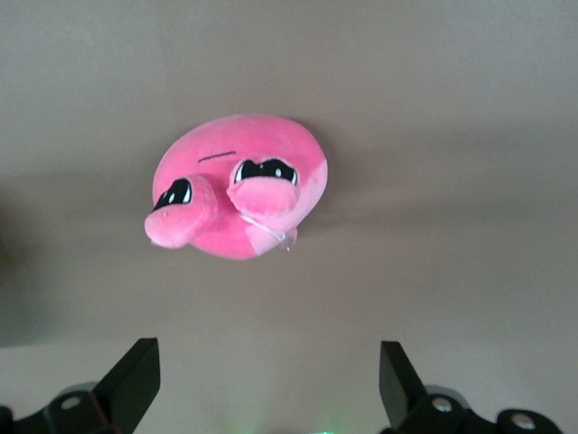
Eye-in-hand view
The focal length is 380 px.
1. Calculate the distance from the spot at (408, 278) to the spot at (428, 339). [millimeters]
114 mm
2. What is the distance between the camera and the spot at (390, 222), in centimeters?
49.2 cm
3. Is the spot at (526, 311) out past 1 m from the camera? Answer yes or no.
no
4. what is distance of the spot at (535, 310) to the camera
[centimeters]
53.9 cm
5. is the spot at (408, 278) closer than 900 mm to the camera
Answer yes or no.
yes
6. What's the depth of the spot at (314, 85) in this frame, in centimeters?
43.1 cm
